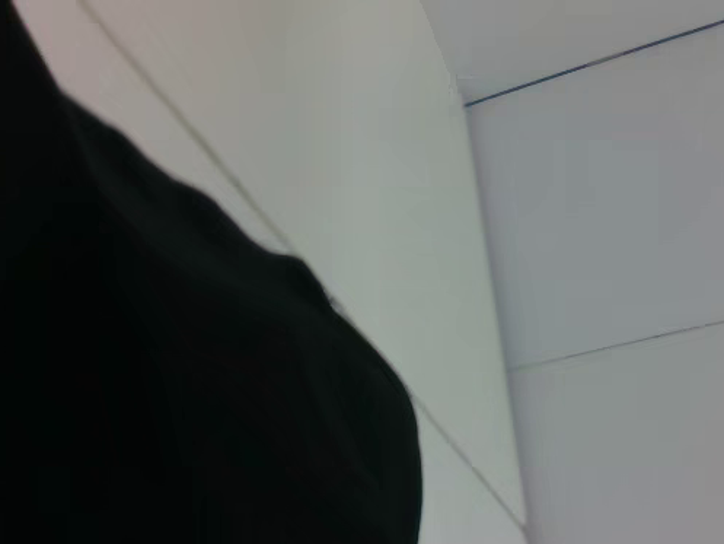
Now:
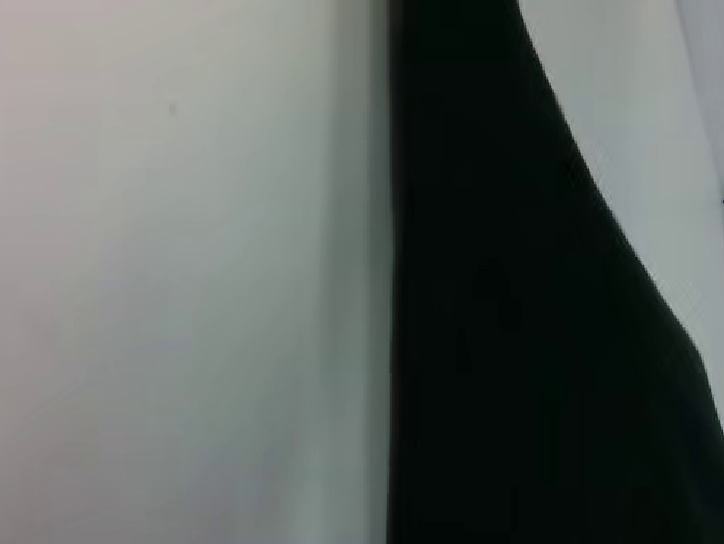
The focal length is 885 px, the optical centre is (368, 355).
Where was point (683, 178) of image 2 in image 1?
[407, 95]
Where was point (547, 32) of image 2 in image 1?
out of view
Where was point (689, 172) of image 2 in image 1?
[415, 87]
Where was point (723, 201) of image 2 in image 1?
[465, 105]
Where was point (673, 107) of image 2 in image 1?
[387, 23]
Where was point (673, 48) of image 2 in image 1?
out of view
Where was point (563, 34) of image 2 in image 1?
out of view
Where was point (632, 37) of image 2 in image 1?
out of view
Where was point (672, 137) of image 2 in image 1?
[387, 56]
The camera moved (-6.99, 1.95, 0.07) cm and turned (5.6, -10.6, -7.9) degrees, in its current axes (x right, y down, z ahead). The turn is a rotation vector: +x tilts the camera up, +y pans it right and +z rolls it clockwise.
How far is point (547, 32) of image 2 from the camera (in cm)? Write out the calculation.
Match in image 1: out of view, so can't triangulate
Depth: about 40.0 cm
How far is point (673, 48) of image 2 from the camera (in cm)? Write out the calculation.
Match in image 1: out of view, so can't triangulate
Depth: about 82.9 cm
